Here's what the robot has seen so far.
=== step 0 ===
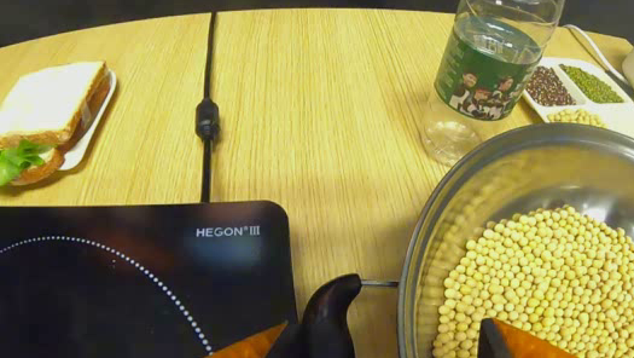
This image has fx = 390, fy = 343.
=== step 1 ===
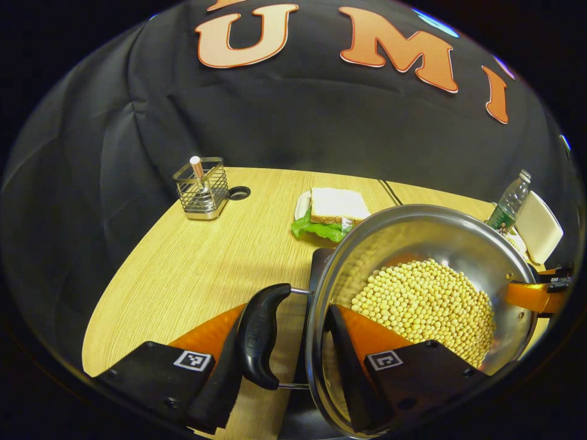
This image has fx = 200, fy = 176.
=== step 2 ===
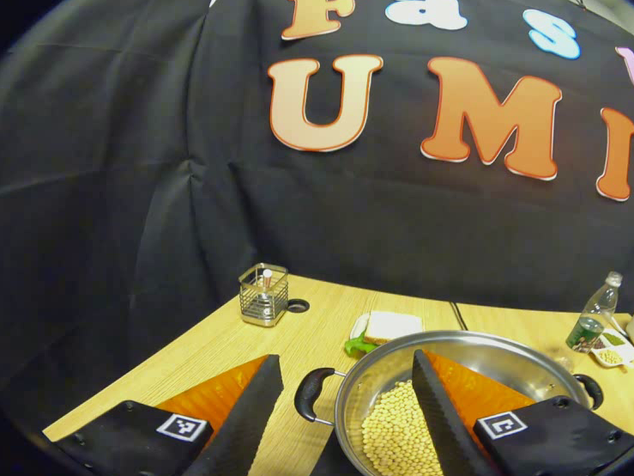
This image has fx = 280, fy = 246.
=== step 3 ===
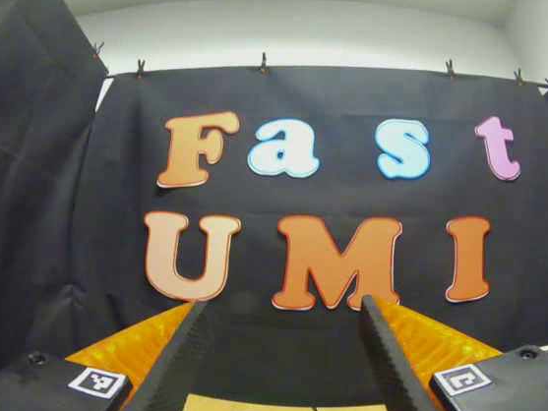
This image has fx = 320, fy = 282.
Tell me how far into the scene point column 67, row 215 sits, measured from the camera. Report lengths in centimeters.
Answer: 95.1cm
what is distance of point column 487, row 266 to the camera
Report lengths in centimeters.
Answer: 81.3cm
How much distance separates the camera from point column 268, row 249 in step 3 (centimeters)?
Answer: 89.4cm
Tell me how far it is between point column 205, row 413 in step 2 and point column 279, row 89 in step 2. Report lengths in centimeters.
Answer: 79.2cm
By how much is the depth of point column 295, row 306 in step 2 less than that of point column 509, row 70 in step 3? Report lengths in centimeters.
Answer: 118.7cm
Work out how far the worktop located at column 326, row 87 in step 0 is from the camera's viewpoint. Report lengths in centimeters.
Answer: 36.2cm
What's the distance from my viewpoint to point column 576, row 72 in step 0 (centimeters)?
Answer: 35.6cm
